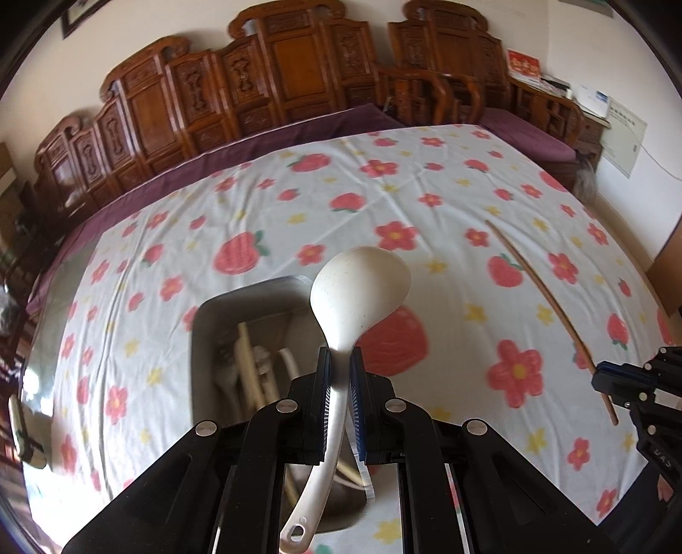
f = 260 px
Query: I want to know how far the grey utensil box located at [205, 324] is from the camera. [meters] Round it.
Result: 0.23
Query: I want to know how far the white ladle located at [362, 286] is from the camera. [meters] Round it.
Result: 0.12
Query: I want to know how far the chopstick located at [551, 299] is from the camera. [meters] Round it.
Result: 0.24
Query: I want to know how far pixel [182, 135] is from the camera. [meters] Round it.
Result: 0.88
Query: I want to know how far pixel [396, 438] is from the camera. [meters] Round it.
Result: 0.07
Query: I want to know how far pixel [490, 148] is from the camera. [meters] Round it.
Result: 0.46
